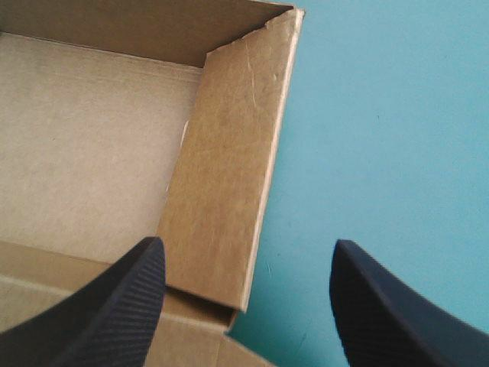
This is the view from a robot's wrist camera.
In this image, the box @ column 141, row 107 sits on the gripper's left.
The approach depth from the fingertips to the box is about twenty-one centimetres.
